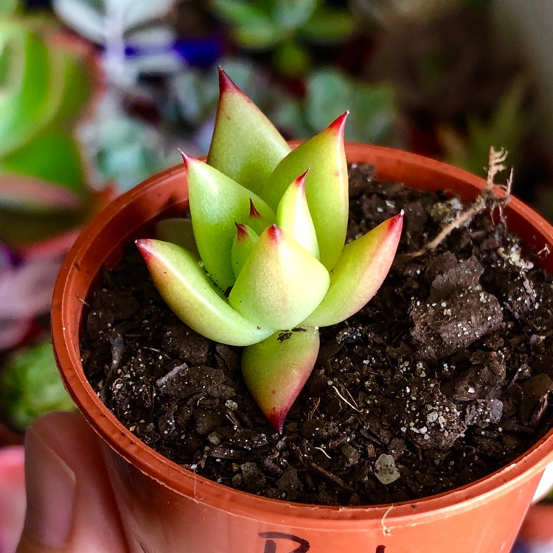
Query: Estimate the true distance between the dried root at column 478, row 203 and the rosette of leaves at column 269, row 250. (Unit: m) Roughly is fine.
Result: 0.04 m.
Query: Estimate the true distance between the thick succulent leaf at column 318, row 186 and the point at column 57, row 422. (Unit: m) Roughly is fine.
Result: 0.07 m.
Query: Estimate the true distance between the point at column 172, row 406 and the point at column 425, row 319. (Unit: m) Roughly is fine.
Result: 0.04 m.
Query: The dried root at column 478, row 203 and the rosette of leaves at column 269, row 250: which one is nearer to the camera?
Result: The rosette of leaves.
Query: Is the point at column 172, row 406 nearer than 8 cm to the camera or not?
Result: No.
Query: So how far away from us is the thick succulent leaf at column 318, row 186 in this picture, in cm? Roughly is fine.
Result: 13 cm.
